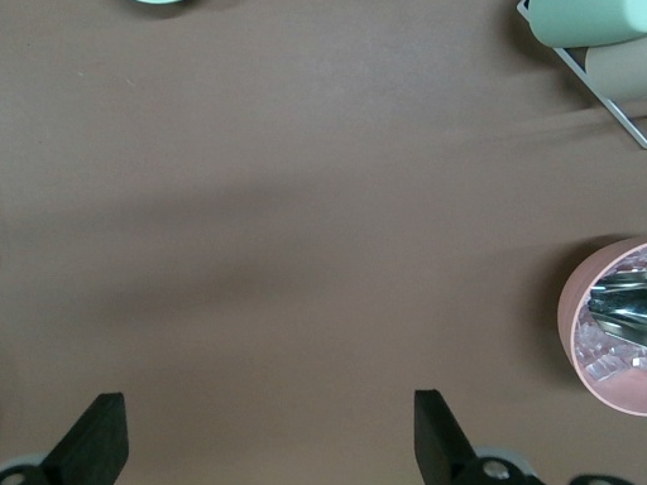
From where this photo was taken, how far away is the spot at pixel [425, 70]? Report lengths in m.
0.530 metres.
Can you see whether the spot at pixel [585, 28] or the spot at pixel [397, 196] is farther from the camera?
The spot at pixel [397, 196].
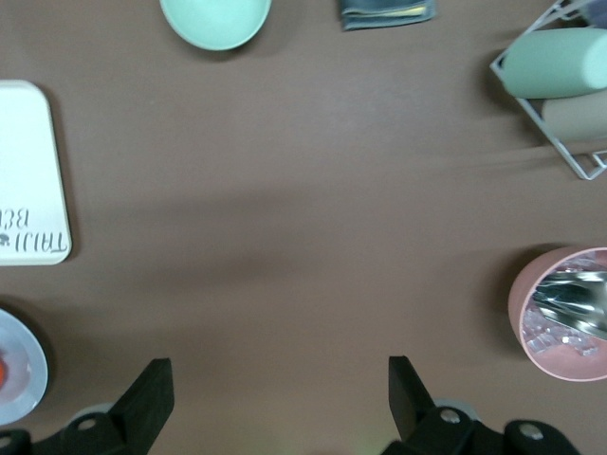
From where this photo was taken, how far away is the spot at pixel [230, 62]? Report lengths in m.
0.505 metres.
